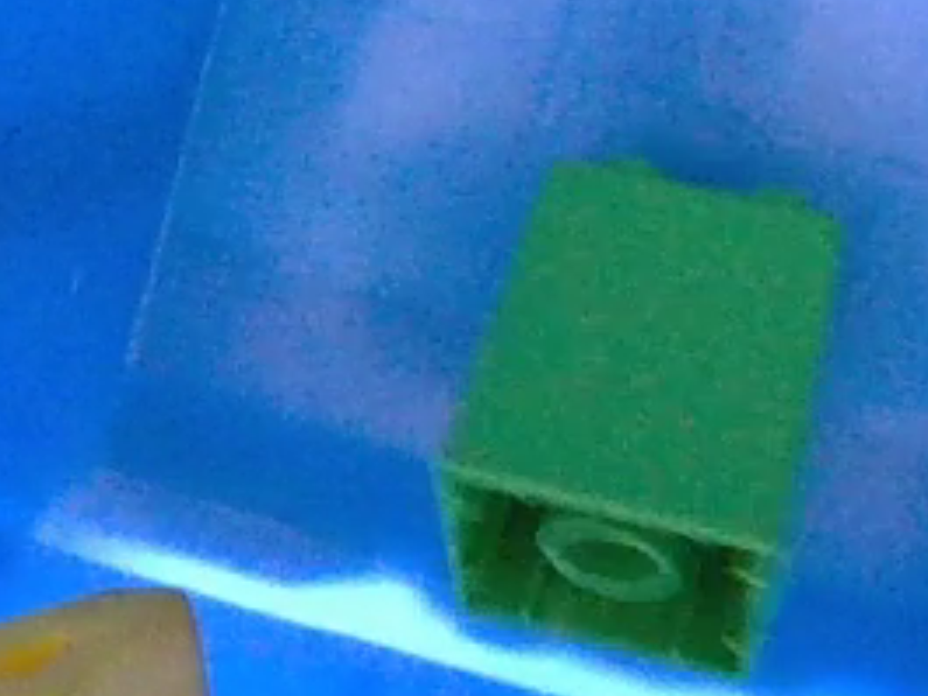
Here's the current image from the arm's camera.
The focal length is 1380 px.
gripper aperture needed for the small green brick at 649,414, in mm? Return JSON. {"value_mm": 33}
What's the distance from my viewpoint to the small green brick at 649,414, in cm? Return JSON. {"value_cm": 13.3}
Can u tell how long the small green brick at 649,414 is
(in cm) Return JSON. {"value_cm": 5.1}
